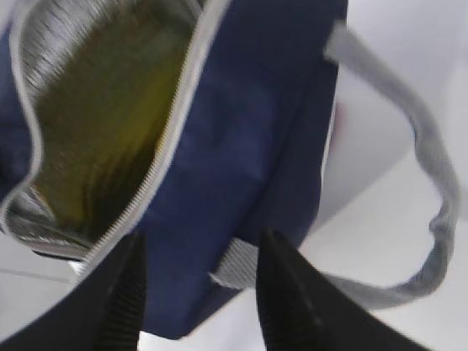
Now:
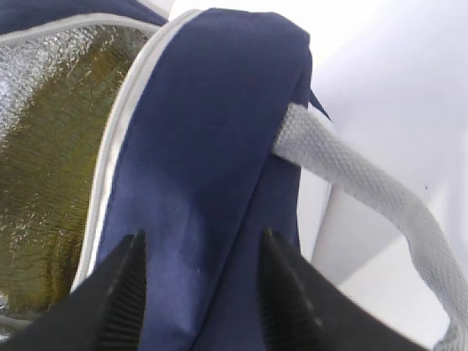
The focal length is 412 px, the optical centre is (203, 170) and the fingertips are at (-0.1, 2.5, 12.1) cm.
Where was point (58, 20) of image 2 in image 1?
out of view
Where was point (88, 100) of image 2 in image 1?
[130, 45]
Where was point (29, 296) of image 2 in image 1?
[70, 216]
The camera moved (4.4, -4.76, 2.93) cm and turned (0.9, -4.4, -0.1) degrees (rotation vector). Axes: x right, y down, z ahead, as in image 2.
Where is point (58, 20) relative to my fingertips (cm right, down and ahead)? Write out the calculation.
Same point in image 1: out of view, so can't triangulate
Depth by eye ≈ 19.7 cm
Right of the camera = (x − centre x) × depth / focal length = (58 − 203) × 19.7 / 412 = -6.9 cm
Down from the camera = (y − centre y) × depth / focal length = (20 − 170) × 19.7 / 412 = -7.2 cm
Offset = (right, down, depth) − fingertips = (-6.9, -7.2, 19.7) − (-0.1, 2.5, 12.1) = (-6.8, -9.7, 7.6) cm
Would closing now pinch that exact spot? no
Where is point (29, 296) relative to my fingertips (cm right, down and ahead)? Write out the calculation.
Same point in image 1: (70, 216)
Lens distortion: small
Without the rotation = (70, 216) rotated by (-0.9, 4.4, 0.1) degrees = (104, 221)
Shift in x = 104 − 29 = 75 px
Pixels from centre = 104 − 203 = -99 px
Depth = (focal length × move right − pixels from centre × move ahead) / shift = (412 × 4.4 − (-99) × 2.93) / 75 = (1812.8 − (-290.07)) / 75 = 2102.87 / 75 = 28.0 cm
Right of the camera = (x − centre x) × depth / focal length = (29 − 203) × 28.0 / 412 = -11.8 cm
Down from the camera = (y − centre y) × depth / focal length = (296 − 170) × 28.0 / 412 = 8.6 cm
Offset = (right, down, depth) − fingertips = (-11.8, 8.6, 28.0) − (-0.1, 2.5, 12.1) = (-11.7, 6.1, 15.9) cm
Would closing now pinch that exact spot? no
